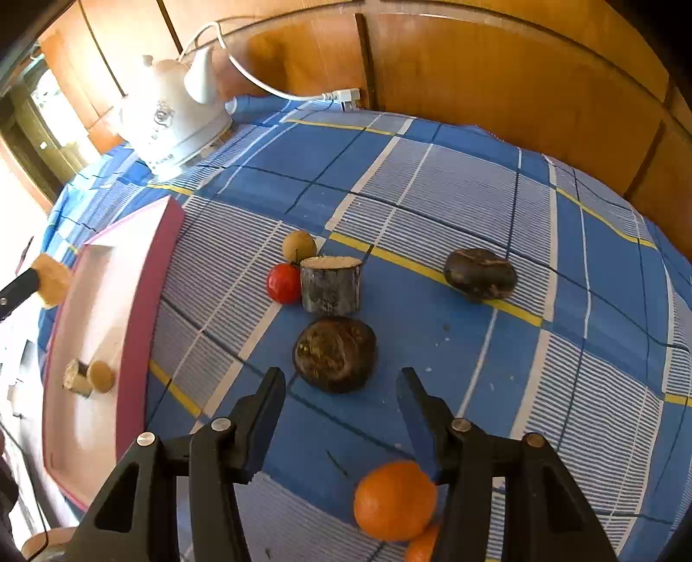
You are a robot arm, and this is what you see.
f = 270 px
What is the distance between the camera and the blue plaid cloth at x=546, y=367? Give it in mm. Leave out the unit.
127
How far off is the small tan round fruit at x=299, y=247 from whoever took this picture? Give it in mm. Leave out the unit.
169
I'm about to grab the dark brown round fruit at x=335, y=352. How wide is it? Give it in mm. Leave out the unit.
43
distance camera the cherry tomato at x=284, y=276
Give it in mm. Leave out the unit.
159
